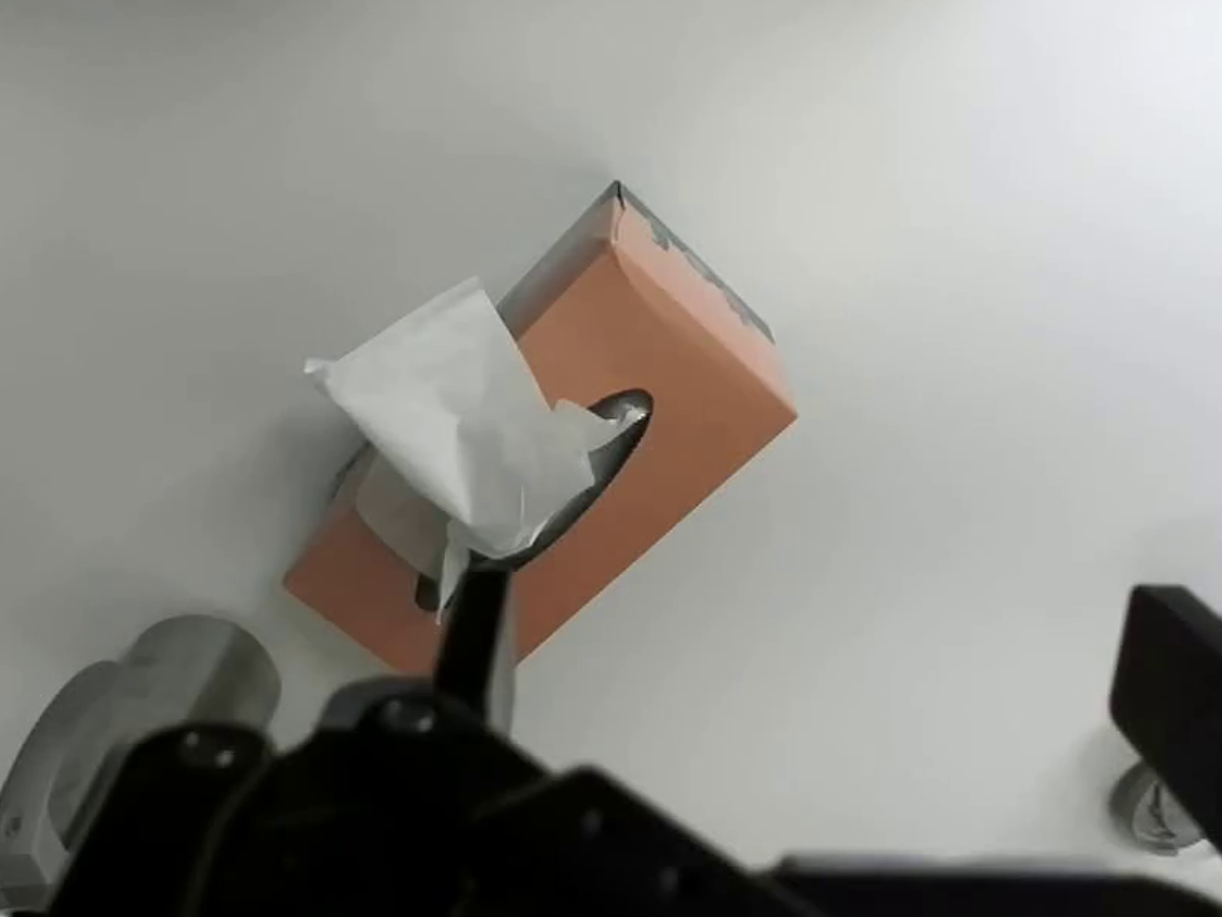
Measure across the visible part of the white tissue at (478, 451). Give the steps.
Real size ≈ 9.8 cm
Edge pixels: (371, 339), (546, 523)
Size in pixels = √((546 − 371)² + (523 − 339)²) = 254 px
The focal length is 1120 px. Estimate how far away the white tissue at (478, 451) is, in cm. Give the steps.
Distance = focal length × real size ÷ size in pixels = 1120 × 9.8 ÷ 254 = 43.2 cm
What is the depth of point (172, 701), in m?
0.630
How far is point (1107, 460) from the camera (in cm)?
64.9
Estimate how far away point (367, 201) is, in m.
0.584
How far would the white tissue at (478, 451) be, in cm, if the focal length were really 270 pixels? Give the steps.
Distance = focal length × real size ÷ size in pixels = 270 × 9.8 ÷ 254 = 10.4 cm
